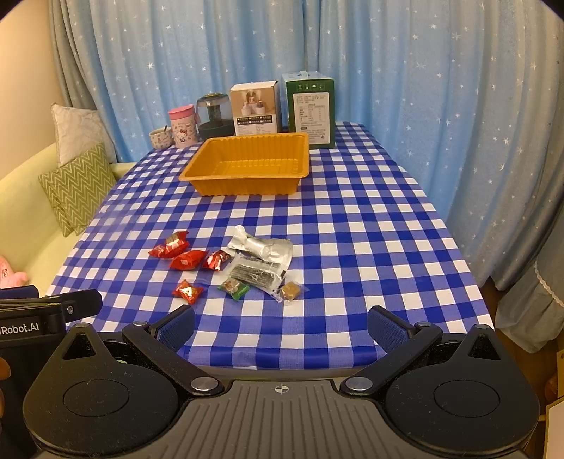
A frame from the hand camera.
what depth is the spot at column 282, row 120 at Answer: 0.785m
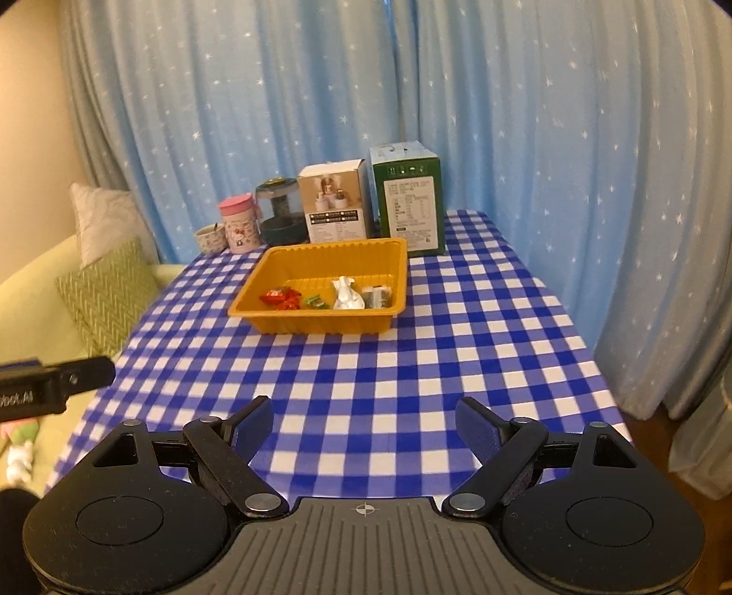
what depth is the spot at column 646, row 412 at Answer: 0.986m
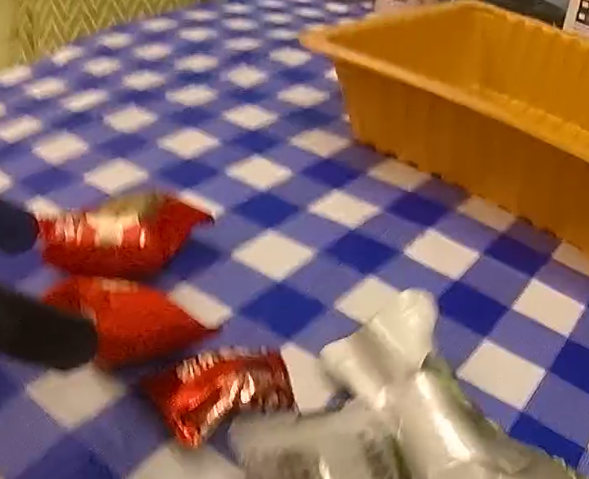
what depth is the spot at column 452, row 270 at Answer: 0.278m
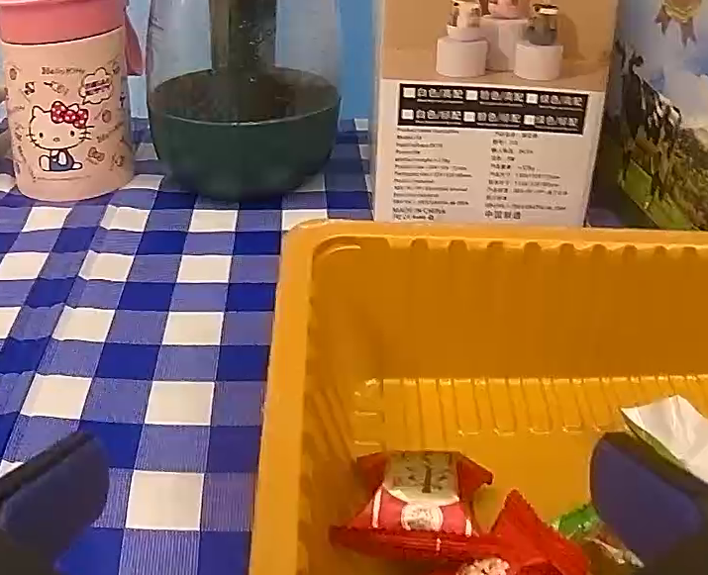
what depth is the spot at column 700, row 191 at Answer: 0.371m
